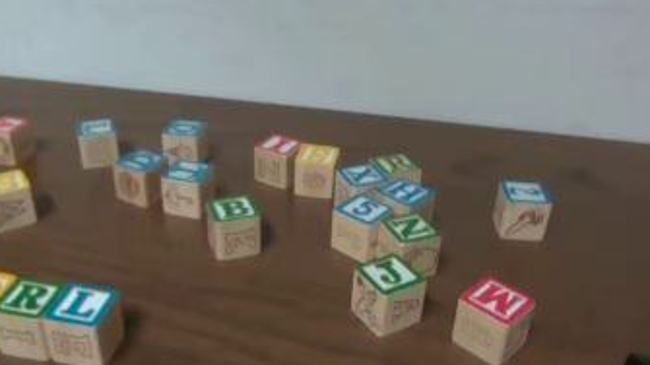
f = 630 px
The depth of the wooden block at <493, 307> is 13 inches.
